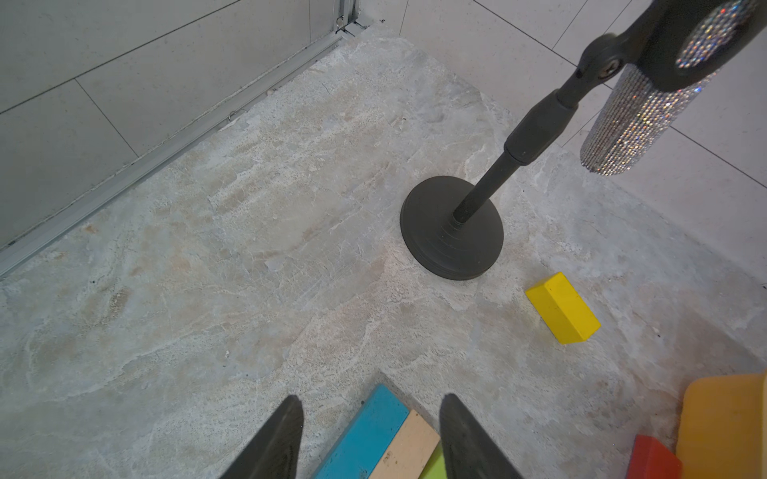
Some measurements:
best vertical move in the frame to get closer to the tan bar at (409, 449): down
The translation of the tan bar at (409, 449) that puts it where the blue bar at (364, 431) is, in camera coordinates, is 32 mm to the left, 12 mm up and 0 mm forward.
